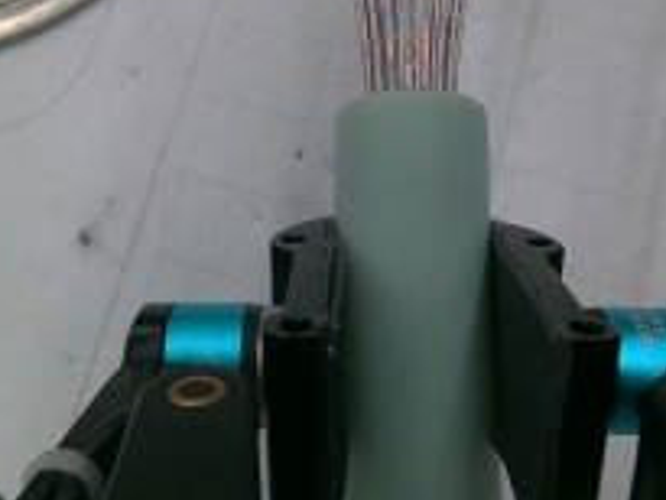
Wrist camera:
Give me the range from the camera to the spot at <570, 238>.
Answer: The range from the camera to the spot at <570, 238> is 5.9 inches.
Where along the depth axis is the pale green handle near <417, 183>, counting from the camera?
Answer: The depth of the pale green handle near <417, 183> is 3.2 inches.
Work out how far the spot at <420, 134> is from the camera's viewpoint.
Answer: The picture puts the spot at <420, 134> at a depth of 3.3 inches.
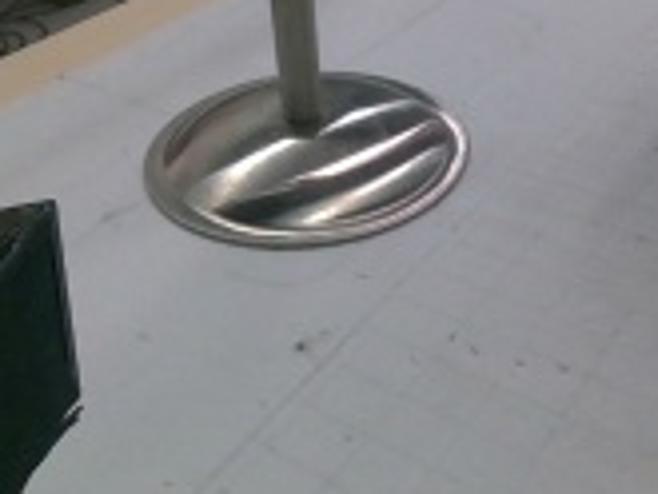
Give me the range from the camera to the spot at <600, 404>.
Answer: The range from the camera to the spot at <600, 404> is 10.7 inches.
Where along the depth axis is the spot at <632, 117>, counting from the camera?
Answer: The depth of the spot at <632, 117> is 16.1 inches.
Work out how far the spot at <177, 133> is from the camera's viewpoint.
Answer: The picture puts the spot at <177, 133> at a depth of 16.3 inches.
